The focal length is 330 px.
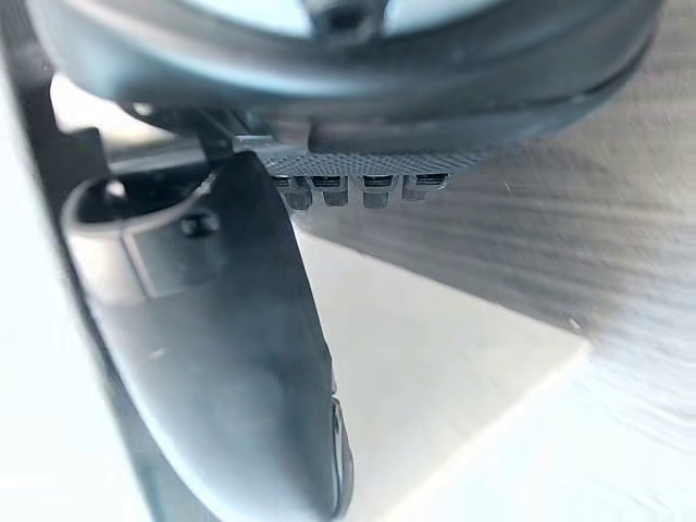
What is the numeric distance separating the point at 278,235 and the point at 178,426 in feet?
0.128

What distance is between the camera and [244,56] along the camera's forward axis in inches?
2.00

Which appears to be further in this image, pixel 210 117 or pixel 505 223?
pixel 505 223

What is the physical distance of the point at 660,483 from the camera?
22.62 inches

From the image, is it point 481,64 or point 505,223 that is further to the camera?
point 505,223

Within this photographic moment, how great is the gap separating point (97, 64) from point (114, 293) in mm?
36

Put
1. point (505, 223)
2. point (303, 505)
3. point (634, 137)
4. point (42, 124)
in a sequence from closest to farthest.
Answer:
point (303, 505)
point (42, 124)
point (634, 137)
point (505, 223)

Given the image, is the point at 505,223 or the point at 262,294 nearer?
the point at 262,294

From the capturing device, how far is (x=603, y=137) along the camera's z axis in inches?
20.62

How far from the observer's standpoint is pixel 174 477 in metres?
0.142

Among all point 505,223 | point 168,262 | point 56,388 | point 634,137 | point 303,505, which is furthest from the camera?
point 505,223

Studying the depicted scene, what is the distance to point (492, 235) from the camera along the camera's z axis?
0.729 meters

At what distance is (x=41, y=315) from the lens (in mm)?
116

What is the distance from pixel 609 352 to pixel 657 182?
1.001 ft

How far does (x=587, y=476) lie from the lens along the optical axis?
68.5 centimetres

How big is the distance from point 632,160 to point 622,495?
0.635 metres

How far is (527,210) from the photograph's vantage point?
2.141 ft

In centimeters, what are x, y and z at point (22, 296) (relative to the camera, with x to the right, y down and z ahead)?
(-10.8, 0.9, 10.7)

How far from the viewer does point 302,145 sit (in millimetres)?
76

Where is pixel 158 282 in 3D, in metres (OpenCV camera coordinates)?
(-0.030, 0.002, 0.051)

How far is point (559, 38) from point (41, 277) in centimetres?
13.9

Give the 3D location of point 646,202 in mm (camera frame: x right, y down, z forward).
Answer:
(453, -102, 501)

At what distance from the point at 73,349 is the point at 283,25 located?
6.64 inches
